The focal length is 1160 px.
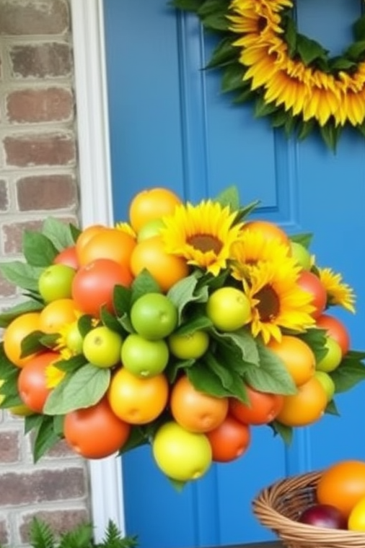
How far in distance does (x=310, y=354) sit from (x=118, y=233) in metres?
0.24

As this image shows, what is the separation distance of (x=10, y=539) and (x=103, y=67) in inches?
37.8

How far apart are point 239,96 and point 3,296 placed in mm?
658

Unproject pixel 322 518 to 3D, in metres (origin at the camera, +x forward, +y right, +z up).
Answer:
(1.33, 0.16, -0.28)

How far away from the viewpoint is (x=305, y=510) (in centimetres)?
143

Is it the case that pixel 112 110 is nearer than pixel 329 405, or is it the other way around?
pixel 329 405

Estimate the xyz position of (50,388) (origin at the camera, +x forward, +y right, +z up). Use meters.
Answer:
(1.20, -0.14, -0.12)

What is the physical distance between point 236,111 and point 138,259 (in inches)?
53.9

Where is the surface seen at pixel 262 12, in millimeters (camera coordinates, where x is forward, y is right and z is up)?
(2415, 165, 532)

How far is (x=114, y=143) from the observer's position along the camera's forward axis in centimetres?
245

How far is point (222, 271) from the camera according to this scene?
3.85ft

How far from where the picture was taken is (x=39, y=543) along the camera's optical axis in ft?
7.02

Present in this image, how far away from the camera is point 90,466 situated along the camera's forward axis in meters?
2.33

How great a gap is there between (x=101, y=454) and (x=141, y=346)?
0.14m

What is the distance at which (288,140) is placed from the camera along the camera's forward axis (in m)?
2.52

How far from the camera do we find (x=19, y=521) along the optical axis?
231cm

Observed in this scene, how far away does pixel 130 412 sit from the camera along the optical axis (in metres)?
1.14

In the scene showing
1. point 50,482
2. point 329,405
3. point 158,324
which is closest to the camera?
point 158,324

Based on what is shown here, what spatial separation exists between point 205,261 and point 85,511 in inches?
51.0

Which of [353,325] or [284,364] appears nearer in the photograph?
[284,364]

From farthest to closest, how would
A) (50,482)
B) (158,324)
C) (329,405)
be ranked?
(50,482), (329,405), (158,324)

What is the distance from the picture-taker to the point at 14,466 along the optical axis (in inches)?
90.6

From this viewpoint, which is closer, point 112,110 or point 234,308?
point 234,308
